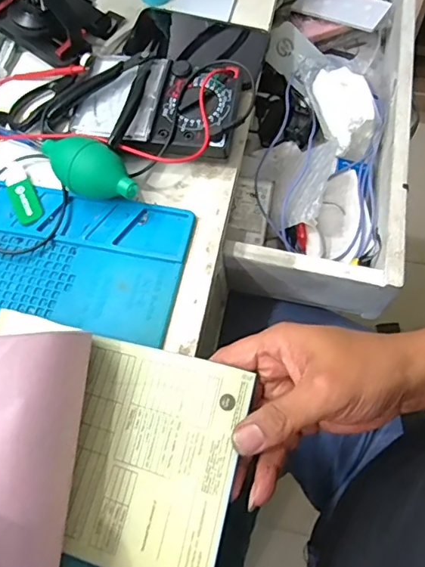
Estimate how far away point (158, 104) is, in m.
0.452
